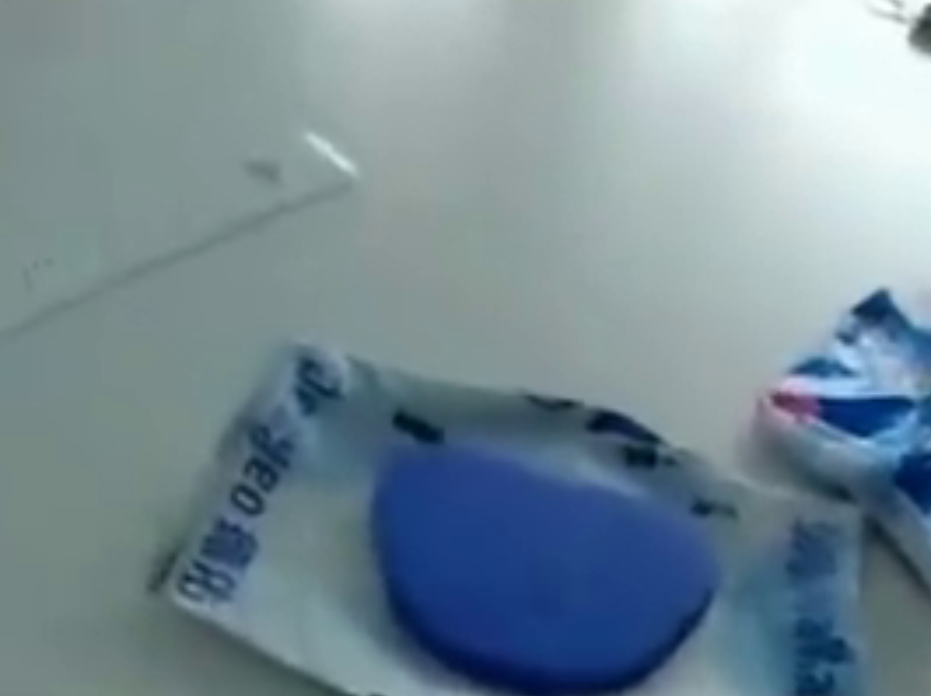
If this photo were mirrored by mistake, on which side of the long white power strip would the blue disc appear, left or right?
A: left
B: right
A

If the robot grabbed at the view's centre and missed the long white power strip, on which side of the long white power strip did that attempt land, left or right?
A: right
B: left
A

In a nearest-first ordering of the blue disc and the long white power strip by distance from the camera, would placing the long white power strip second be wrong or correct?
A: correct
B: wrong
A

